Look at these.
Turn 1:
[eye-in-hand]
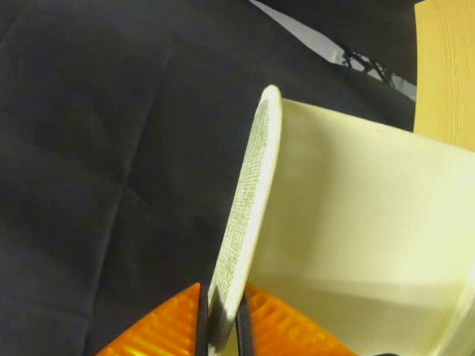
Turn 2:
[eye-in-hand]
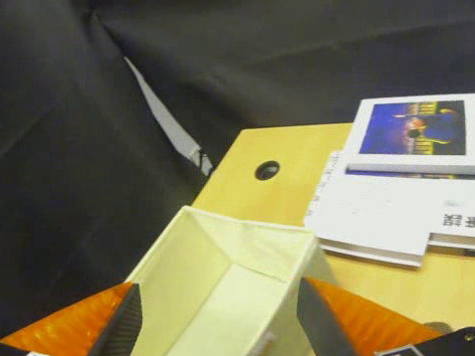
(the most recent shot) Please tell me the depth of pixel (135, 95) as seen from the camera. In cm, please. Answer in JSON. {"result_cm": 84.3}
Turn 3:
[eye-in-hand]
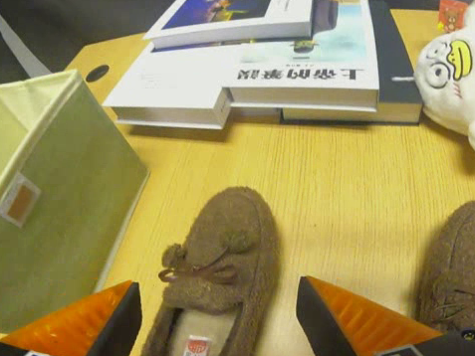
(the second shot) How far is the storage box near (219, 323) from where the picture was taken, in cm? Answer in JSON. {"result_cm": 41.4}
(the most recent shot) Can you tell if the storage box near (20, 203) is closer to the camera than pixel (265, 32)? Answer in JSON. {"result": true}
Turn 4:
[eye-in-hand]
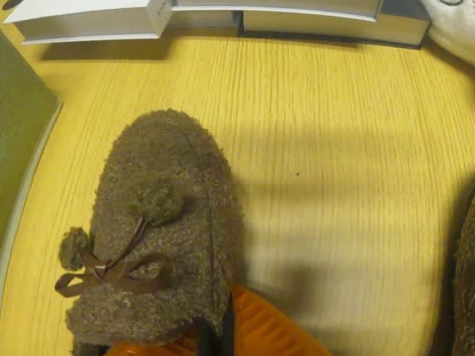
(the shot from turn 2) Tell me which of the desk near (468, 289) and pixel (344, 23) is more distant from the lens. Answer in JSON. {"result": "pixel (344, 23)"}
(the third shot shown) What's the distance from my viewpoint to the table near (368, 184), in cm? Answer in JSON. {"result_cm": 30.5}
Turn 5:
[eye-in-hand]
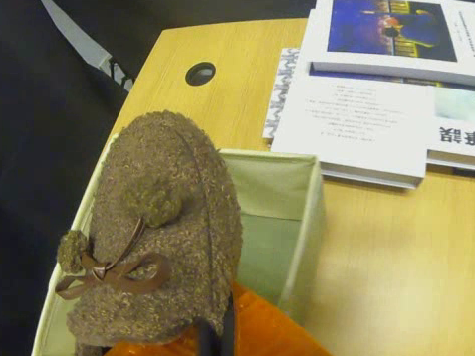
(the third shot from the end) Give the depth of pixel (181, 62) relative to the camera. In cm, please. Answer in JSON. {"result_cm": 38.5}
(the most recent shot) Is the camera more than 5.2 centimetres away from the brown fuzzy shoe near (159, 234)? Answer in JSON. {"result": true}
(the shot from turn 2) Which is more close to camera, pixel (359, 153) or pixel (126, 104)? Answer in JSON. {"result": "pixel (359, 153)"}
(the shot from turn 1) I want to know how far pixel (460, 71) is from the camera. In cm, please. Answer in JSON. {"result_cm": 35.8}
